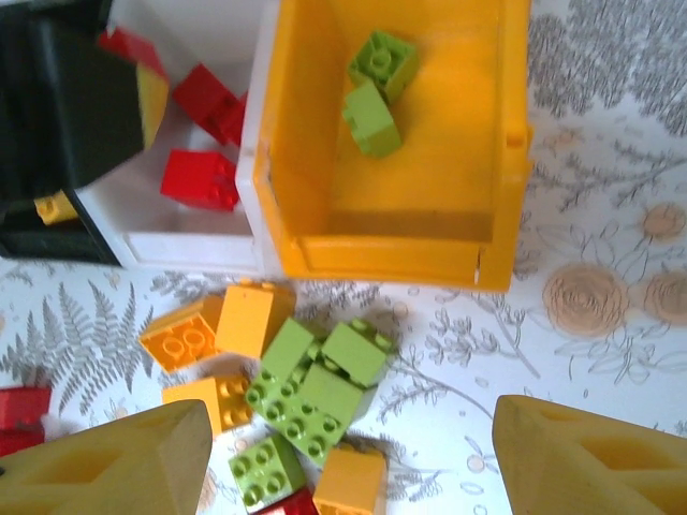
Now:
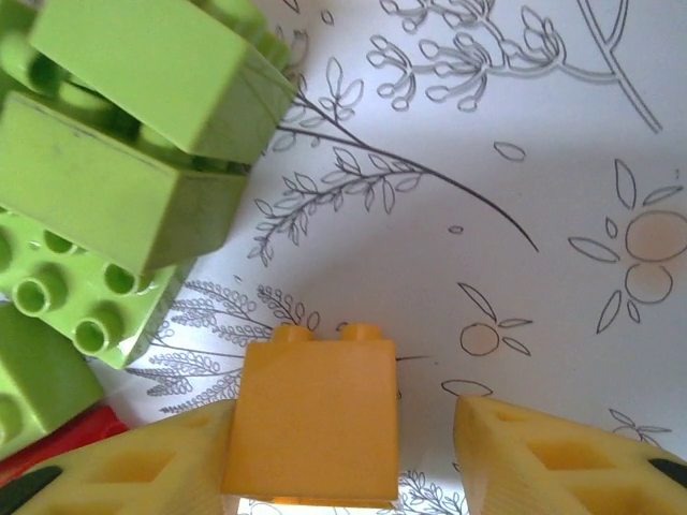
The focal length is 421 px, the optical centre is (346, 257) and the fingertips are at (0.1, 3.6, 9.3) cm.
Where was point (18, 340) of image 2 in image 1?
[285, 452]
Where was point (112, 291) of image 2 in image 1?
[325, 431]
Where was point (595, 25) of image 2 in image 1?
[509, 337]
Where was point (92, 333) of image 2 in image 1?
[314, 448]
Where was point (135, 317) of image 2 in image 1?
[331, 442]
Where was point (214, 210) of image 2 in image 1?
[366, 401]
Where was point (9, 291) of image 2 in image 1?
[283, 429]
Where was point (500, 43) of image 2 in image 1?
[475, 341]
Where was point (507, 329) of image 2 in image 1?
[487, 460]
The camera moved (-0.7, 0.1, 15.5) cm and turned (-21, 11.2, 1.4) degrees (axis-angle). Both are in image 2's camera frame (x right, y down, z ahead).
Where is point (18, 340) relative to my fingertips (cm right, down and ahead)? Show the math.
Same point in image 1: (285, 452)
Lens distortion: small
Without the rotation = (285, 452) rotated by (21, -11.2, -1.4) degrees = (209, 292)
Disparity in x = 209 − 18 = 191 px
Pixels from centre = 209 − 346 = -137 px
Depth = (focal length × move right − pixels from centre × move ahead) / disparity = (421 × (-0.7) − (-137) × 15.5) / 191 = (-294.7 − (-2123.5)) / 191 = 1828.8 / 191 = 9.6 cm
Right of the camera = (x − centre x) × depth / focal length = (18 − 346) × 9.6 / 421 = -7.5 cm
Down from the camera = (y − centre y) × depth / focal length = (340 − 257) × 9.6 / 421 = 1.9 cm
From the fingertips = (right, down, depth) − fingertips = (-7.5, 1.9, 9.6) − (0.1, 3.6, 9.3) = (-7.6, -1.7, 0.3) cm
Would the fingertips close on that exact spot? no
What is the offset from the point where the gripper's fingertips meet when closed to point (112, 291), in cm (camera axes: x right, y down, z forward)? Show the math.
Same point in image 1: (325, 431)
Lens distortion: small
Without the rotation = (325, 431) rotated by (21, -11.2, -1.4) degrees = (247, 271)
Disparity in x = 247 − 112 = 135 px
Pixels from centre = 247 − 346 = -99 px
Depth = (focal length × move right − pixels from centre × move ahead) / disparity = (421 × (-0.7) − (-99) × 15.5) / 135 = (-294.7 − (-1534.5)) / 135 = 1239.8 / 135 = 9.2 cm
Right of the camera = (x − centre x) × depth / focal length = (112 − 346) × 9.2 / 421 = -5.1 cm
Down from the camera = (y − centre y) × depth / focal length = (291 − 257) × 9.2 / 421 = 0.7 cm
From the fingertips = (right, down, depth) − fingertips = (-5.1, 0.7, 9.2) − (0.1, 3.6, 9.3) = (-5.2, -2.9, -0.1) cm
Would the fingertips close on that exact spot? no
